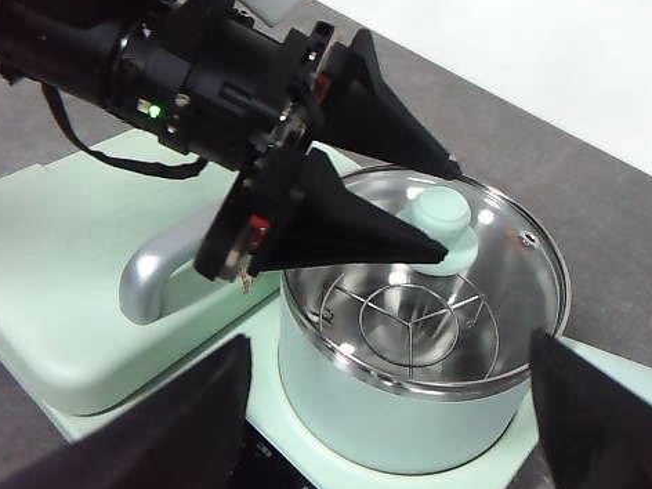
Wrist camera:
what sideways move puts the gripper in line with the pot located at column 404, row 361? 0.8cm right
my fingertips and the lid located at column 404, row 329, less than 50cm apart? (yes/no) yes
Estimate the distance between the camera and the pot. 36.3cm
